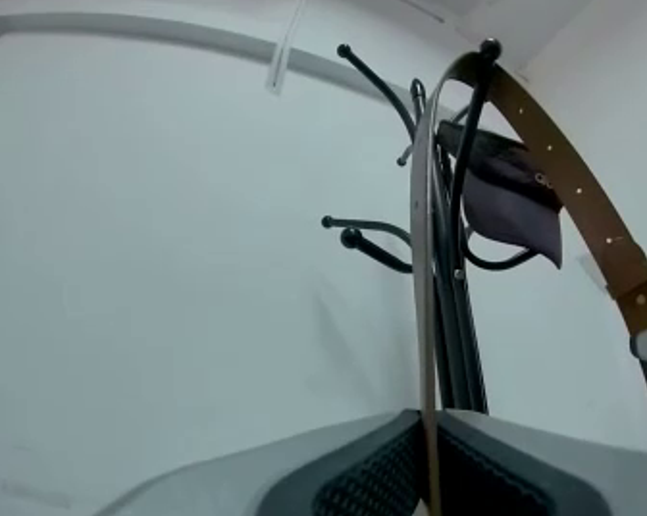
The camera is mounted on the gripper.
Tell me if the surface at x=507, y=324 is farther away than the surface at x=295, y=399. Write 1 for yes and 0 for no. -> 1
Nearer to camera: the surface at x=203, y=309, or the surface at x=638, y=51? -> The surface at x=203, y=309 sits closer.
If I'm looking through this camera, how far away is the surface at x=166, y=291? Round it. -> Its depth is about 52 cm.
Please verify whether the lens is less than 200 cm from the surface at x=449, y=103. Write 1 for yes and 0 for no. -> 1
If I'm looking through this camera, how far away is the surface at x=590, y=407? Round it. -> The camera is 60 cm from the surface at x=590, y=407.
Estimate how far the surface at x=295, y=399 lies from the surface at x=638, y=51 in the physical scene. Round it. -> Somewhere around 216 cm.
